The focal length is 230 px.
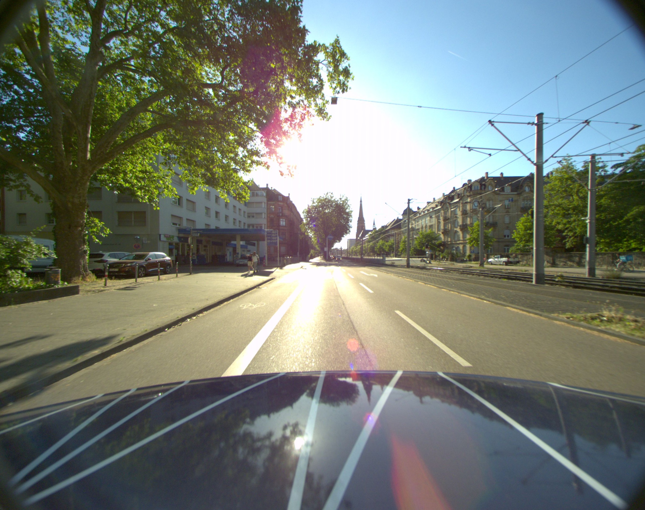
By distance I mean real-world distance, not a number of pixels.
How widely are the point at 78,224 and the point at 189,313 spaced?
326 inches

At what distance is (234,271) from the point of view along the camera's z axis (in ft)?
67.8

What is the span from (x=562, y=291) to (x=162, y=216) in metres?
34.3

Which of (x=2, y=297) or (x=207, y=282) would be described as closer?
(x=2, y=297)

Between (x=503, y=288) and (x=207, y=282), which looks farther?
(x=207, y=282)

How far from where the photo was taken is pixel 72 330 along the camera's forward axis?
4.89 metres

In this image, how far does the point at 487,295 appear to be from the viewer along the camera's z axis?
25.8 ft

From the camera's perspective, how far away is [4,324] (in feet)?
16.8

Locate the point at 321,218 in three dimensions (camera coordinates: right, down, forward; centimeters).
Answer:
(-81, -1215, 7002)

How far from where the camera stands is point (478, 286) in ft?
33.7

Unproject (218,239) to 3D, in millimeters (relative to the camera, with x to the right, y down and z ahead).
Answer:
(-19179, -3308, 41170)

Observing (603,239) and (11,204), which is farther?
(11,204)

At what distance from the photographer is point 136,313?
6218 millimetres

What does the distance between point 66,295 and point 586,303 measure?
16.2 meters

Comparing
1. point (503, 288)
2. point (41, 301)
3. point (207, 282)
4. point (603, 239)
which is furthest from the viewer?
point (603, 239)

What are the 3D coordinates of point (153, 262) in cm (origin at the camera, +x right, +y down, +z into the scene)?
(-1149, 30, 1532)

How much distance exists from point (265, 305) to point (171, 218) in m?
28.2

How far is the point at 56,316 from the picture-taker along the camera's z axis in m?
5.86

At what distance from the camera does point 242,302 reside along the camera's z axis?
852 centimetres

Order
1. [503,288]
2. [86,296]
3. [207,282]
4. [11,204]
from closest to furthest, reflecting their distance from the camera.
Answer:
1. [86,296]
2. [503,288]
3. [207,282]
4. [11,204]

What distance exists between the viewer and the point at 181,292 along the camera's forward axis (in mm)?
9519

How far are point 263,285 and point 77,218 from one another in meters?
8.56

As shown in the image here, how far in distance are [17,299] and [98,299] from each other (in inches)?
67.5
